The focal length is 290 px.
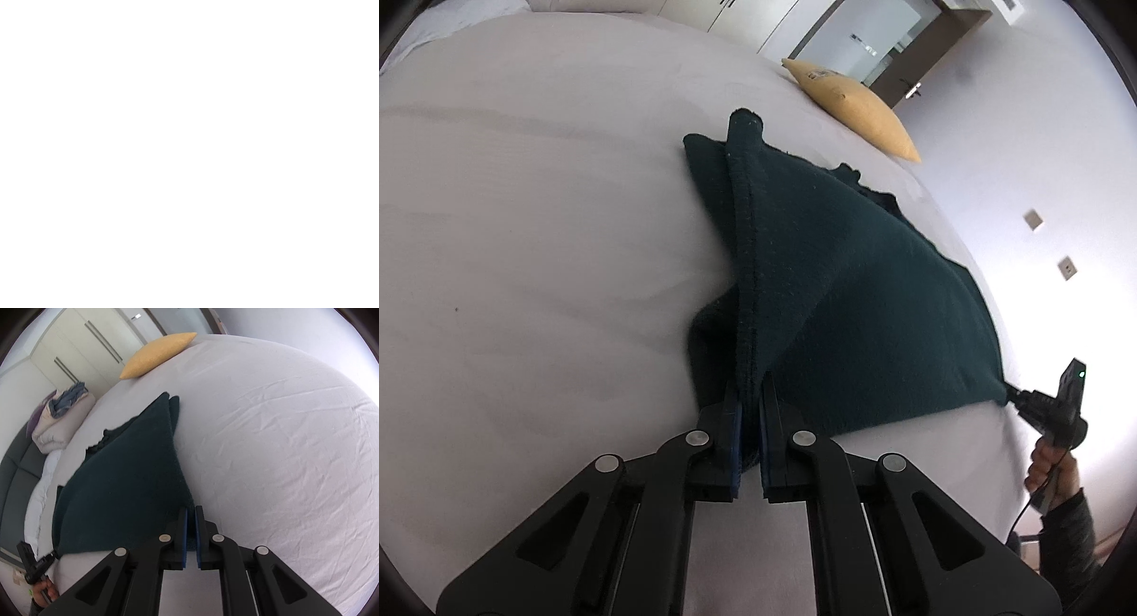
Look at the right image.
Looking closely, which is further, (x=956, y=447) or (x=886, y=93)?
(x=886, y=93)

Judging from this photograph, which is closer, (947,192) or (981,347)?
(981,347)

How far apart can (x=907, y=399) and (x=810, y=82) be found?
90.5 centimetres

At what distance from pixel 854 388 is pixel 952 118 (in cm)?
271.7

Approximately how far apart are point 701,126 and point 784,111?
27.1 cm

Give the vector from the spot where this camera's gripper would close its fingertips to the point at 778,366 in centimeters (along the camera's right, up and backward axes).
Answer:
(1.3, 0.8, -0.9)

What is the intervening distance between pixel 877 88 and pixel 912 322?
3.17 meters

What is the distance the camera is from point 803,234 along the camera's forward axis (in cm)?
18.0

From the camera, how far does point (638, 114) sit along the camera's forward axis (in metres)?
0.21

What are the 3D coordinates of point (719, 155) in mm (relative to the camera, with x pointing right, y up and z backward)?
(-24, 120, -207)

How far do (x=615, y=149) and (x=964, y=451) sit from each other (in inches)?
15.59

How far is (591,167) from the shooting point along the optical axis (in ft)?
0.50

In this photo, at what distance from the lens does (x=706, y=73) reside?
37.1cm

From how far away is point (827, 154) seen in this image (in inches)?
15.65

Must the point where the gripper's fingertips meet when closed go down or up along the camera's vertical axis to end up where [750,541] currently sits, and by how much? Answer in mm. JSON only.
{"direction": "down", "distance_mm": 65}

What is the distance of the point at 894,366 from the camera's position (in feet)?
0.62

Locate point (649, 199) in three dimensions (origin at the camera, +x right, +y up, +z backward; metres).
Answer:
(-0.061, 0.067, -0.163)

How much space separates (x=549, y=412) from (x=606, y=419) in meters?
0.02

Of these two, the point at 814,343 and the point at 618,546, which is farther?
the point at 814,343

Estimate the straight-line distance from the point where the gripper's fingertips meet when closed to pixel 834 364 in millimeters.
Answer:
58

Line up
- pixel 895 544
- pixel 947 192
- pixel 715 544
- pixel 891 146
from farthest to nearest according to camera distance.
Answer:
pixel 947 192
pixel 891 146
pixel 715 544
pixel 895 544

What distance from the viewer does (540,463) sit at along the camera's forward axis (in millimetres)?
74

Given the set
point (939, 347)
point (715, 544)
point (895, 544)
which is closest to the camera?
point (895, 544)

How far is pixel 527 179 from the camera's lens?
121 mm

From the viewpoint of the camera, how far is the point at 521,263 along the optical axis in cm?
10.3

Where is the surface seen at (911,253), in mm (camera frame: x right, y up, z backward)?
(163, 59, -267)

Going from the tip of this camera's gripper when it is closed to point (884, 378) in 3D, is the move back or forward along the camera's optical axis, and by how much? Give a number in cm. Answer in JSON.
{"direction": "forward", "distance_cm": 4.9}
